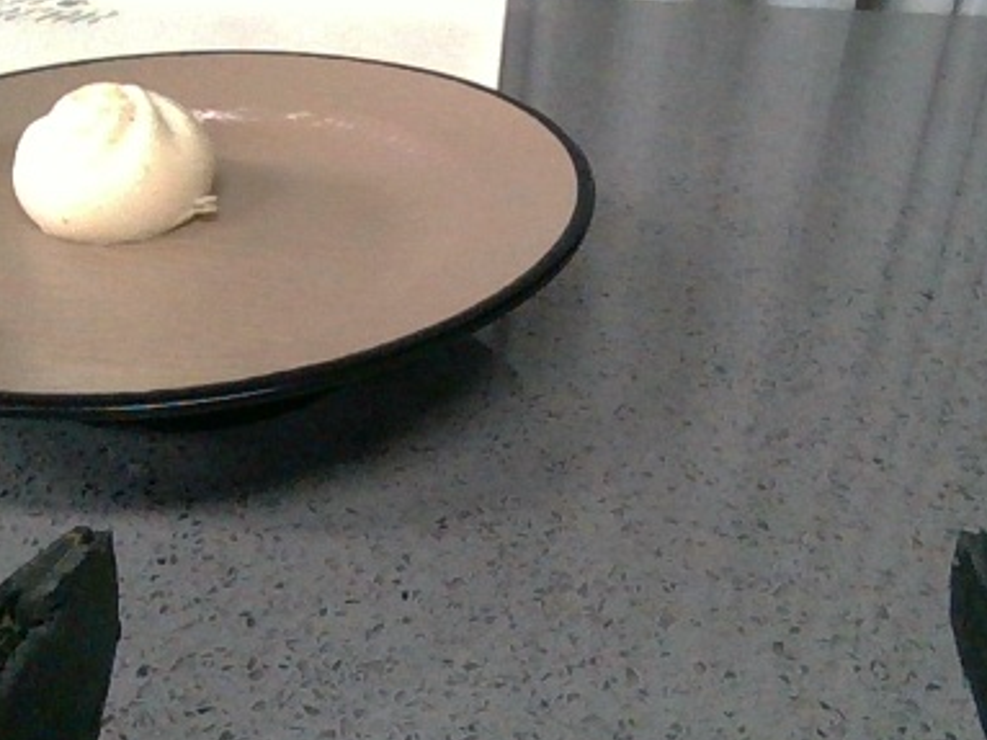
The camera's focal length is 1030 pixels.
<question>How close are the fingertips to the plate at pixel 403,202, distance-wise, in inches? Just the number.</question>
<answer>9.2</answer>
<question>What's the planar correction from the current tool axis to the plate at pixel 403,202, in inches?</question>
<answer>0.7 left and 2.3 down</answer>
